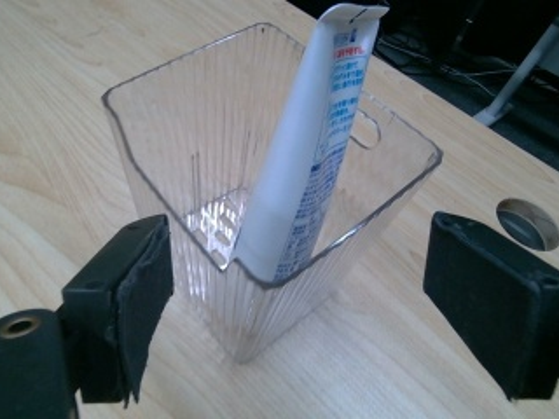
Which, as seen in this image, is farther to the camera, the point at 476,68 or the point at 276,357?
the point at 476,68

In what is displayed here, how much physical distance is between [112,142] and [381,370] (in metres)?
0.235

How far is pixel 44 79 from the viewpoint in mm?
301

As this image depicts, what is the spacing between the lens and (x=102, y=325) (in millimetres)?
64

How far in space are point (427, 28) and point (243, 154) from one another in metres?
1.680

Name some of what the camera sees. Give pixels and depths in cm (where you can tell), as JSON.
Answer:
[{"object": "desk", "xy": [2, 131], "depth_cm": 26.2}, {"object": "clear cup", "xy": [186, 157]}, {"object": "white tube", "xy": [308, 149], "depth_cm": 13.3}]

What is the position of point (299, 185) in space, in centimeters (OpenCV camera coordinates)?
(0.7, -0.9, 14.0)

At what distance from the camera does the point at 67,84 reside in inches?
11.90

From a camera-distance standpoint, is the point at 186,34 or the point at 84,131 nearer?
the point at 84,131

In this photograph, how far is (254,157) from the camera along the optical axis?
0.835 ft

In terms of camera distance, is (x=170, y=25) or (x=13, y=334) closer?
(x=13, y=334)

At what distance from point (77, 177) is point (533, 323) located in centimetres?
26.1

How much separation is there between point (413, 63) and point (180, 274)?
5.376ft

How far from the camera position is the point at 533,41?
1.562 metres

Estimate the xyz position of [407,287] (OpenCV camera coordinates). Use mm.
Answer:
(82, 50, 245)

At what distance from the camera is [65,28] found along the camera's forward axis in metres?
0.345

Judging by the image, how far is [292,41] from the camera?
18.9cm

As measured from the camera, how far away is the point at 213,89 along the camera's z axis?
194 mm
